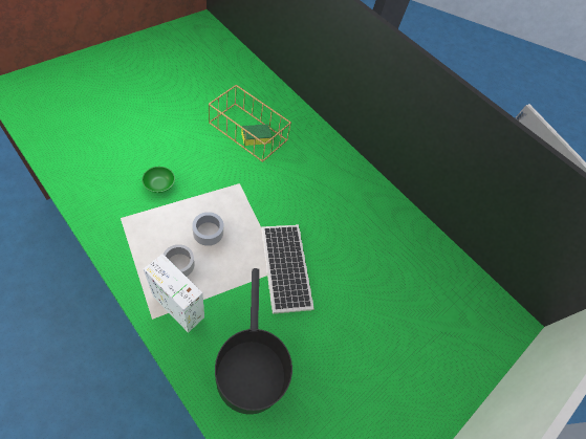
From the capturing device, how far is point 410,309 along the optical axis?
4.397ft

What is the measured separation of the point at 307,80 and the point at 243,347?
3.531ft

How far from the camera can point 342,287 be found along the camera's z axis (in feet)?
4.401

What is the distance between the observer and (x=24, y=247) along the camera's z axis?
2.055 meters

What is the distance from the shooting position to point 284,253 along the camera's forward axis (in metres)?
1.356

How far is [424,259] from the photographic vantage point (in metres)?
1.447

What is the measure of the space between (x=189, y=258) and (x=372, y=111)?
0.824 m

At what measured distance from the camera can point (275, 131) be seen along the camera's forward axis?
5.371 feet

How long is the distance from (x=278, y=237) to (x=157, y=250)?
392mm

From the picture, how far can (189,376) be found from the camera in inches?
44.51

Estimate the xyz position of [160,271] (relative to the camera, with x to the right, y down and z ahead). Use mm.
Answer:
(-342, 135, 1058)

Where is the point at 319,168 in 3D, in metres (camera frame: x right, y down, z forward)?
(0.101, -0.198, 1.584)

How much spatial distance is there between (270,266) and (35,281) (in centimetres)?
136.3

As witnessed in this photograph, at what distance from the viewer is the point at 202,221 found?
4.485ft

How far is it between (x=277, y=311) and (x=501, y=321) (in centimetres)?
74.5

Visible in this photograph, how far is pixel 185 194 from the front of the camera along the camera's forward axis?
1.427 meters

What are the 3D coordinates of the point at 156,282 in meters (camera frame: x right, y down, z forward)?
(-0.347, 0.160, 1.042)

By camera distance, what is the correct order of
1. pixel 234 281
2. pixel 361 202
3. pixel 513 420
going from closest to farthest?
pixel 513 420
pixel 234 281
pixel 361 202

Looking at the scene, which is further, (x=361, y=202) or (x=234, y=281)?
(x=361, y=202)

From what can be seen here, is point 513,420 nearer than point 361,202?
Yes

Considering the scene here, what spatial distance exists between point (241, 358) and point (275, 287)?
234 mm

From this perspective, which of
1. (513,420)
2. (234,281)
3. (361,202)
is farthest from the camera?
(361,202)
